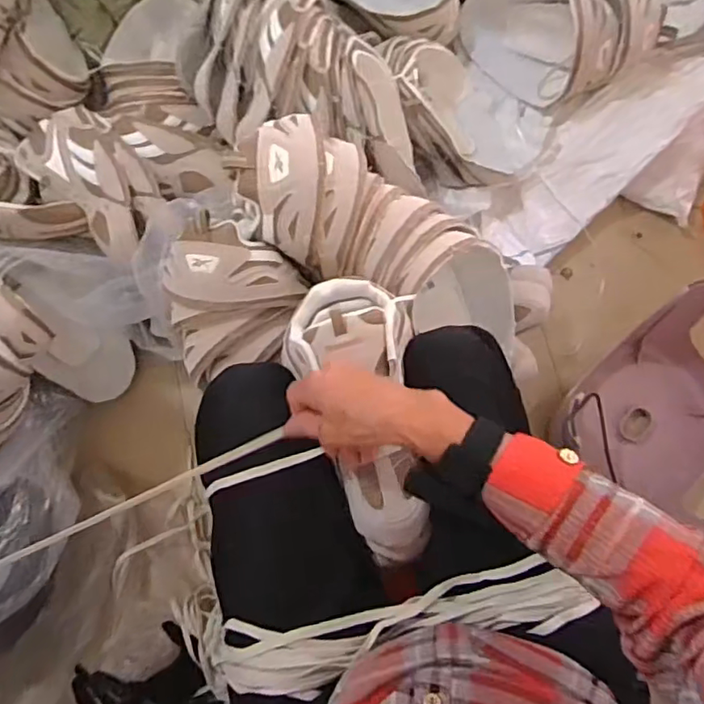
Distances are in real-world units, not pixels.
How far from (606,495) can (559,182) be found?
736mm

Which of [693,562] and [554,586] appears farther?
[554,586]

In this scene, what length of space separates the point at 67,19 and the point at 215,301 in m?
0.613

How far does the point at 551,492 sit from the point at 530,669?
0.496ft

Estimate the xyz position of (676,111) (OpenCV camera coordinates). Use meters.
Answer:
(0.512, -0.381, 0.913)

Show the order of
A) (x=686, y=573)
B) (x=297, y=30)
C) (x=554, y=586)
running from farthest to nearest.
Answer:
(x=297, y=30) > (x=554, y=586) > (x=686, y=573)

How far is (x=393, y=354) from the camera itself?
20.24 inches

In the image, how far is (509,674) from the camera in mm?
409

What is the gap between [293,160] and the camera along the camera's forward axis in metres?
0.564

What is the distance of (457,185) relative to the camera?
93.0 centimetres

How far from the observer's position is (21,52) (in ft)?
2.538

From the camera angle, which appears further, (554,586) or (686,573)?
(554,586)

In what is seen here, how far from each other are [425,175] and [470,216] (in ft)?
0.335

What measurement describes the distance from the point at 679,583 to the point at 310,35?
2.339ft

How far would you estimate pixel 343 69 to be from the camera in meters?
0.740

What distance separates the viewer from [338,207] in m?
0.583

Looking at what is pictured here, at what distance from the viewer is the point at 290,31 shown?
72.7cm

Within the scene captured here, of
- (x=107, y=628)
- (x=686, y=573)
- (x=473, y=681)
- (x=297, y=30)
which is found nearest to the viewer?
(x=686, y=573)

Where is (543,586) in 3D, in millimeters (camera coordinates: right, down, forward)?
(159, 195, 474)

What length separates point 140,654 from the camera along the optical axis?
0.816 meters

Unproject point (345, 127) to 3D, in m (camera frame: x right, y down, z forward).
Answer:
(-0.010, -0.300, 0.754)

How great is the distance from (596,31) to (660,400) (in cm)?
56.3

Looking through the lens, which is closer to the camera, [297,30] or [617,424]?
[297,30]
